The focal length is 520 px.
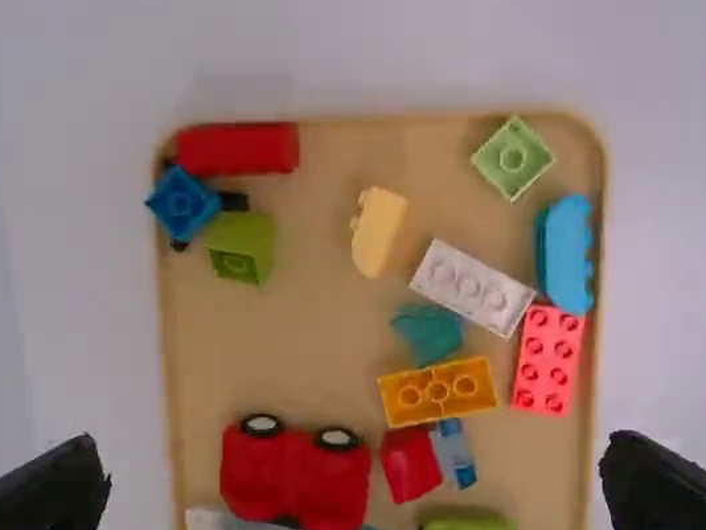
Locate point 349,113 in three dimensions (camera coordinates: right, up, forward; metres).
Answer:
(-0.002, 0.087, 0.297)

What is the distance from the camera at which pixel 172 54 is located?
12.29 inches

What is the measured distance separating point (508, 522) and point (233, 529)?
0.177 m

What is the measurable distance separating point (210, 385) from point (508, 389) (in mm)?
188

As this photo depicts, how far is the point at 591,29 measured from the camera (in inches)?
10.65

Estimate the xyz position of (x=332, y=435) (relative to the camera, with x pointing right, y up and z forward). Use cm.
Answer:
(-1.3, -10.6, 31.7)

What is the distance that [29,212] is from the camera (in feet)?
1.134

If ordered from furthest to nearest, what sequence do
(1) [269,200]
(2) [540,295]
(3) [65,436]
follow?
(3) [65,436] → (1) [269,200] → (2) [540,295]

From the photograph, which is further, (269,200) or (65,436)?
(65,436)

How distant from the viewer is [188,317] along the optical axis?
33.2cm

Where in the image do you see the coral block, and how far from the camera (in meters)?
[549,358], 0.287 meters

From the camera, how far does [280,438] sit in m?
0.312

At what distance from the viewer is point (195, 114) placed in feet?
1.034

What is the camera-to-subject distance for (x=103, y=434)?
362 mm

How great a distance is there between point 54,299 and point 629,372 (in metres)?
0.371

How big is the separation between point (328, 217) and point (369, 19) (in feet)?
0.371

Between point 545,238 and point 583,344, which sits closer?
point 545,238

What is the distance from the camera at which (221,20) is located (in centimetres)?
30.4
